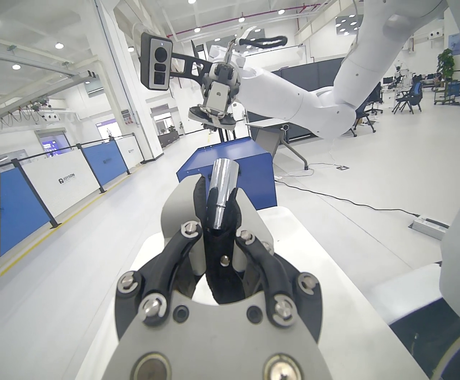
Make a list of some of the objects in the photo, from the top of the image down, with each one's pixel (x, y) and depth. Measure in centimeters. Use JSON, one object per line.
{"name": "black partition screen", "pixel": [314, 76], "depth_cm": 352.6}
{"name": "white barrier panel", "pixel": [128, 146], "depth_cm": 552.9}
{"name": "blue barrier panel", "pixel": [106, 160], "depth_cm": 439.9}
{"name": "blue metal box", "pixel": [256, 177], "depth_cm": 72.7}
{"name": "white barrier panel", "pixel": [61, 181], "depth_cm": 305.5}

